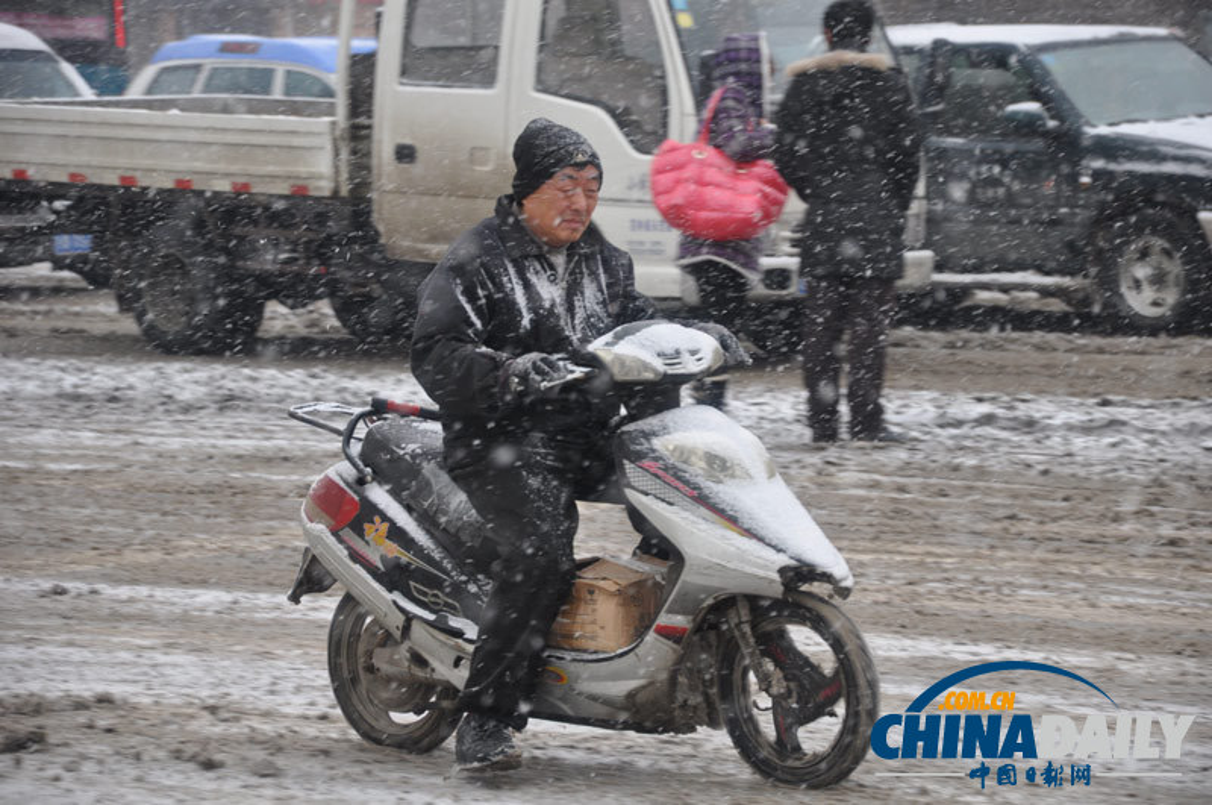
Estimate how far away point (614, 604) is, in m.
9.078
